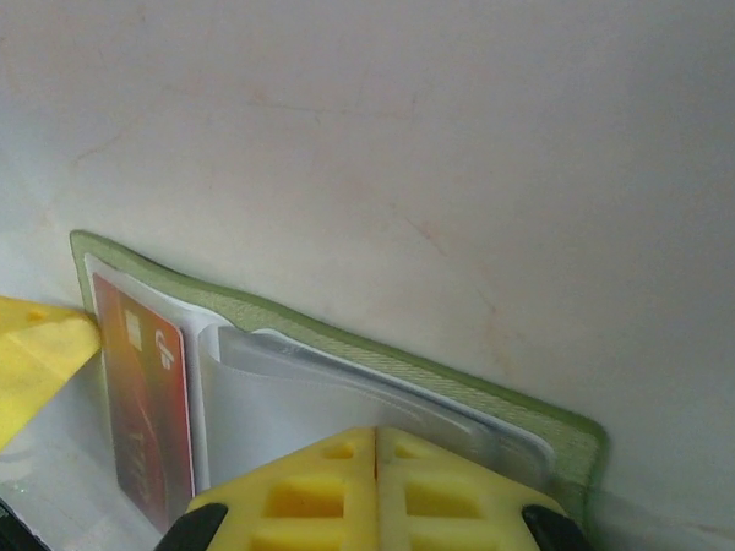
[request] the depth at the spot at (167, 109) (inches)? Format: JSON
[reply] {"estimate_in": 4.4}
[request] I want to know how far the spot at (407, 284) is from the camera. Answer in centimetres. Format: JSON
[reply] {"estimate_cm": 8.9}
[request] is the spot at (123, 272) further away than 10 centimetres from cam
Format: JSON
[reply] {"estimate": true}
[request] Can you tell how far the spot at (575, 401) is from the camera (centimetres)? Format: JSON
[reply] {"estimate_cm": 7.8}
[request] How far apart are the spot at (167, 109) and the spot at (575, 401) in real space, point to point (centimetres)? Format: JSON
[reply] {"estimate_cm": 10.5}
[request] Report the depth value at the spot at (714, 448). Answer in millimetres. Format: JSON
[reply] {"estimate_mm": 68}
